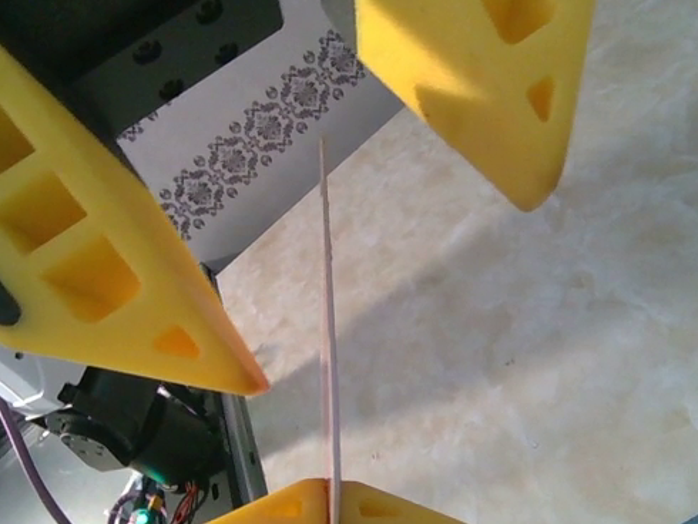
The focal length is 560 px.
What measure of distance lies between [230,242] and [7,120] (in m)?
0.667

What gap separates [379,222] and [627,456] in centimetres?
31.6

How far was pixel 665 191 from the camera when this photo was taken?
0.365 metres

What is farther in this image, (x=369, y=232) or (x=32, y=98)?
(x=369, y=232)

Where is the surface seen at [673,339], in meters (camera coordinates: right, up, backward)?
(0.172, -0.041, -0.300)

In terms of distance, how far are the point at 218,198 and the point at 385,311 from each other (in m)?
0.340

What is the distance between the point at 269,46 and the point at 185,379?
0.628 meters

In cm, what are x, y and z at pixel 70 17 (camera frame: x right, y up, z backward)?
(-5.3, 4.6, -10.7)

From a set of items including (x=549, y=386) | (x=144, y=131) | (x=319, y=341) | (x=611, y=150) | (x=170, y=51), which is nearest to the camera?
(x=170, y=51)

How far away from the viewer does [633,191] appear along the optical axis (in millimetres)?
381

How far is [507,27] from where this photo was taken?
97 millimetres

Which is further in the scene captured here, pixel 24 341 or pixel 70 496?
pixel 70 496

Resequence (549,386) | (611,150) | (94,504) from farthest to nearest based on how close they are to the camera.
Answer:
(94,504), (611,150), (549,386)

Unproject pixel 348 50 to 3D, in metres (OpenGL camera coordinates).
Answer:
(-0.001, 0.250, -0.681)

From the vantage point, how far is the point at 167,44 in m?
0.123

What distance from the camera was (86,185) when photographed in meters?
0.078

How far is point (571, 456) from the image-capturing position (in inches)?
11.47

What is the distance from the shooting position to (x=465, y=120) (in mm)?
103

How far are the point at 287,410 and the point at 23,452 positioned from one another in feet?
0.633

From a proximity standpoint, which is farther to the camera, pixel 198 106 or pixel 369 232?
pixel 198 106

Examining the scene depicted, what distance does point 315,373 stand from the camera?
0.456 metres

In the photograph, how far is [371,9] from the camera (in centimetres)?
11.2

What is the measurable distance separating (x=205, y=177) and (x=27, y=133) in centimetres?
63.4
